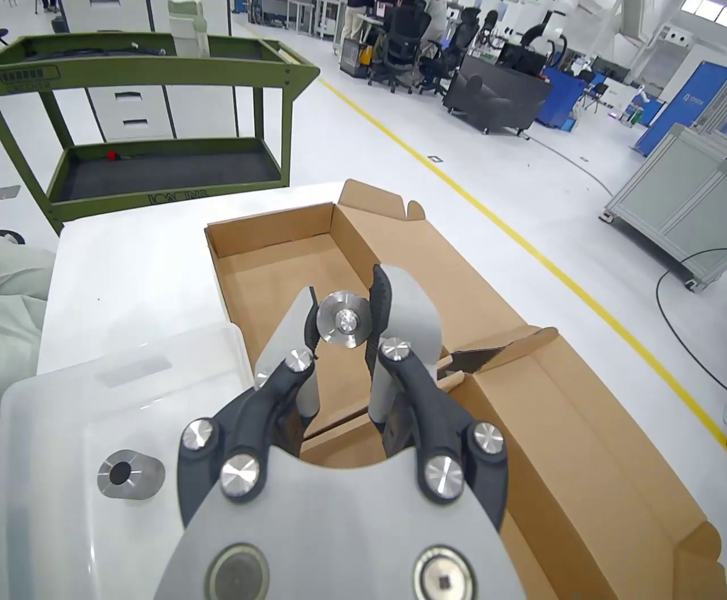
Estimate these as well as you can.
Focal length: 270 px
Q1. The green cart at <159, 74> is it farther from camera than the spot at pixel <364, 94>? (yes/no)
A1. No

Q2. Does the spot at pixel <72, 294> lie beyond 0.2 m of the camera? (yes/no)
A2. Yes

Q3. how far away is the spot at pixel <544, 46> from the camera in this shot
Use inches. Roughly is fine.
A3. 109 in

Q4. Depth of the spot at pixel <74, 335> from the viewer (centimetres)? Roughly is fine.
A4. 33 cm

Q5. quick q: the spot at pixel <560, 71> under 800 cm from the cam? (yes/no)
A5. Yes

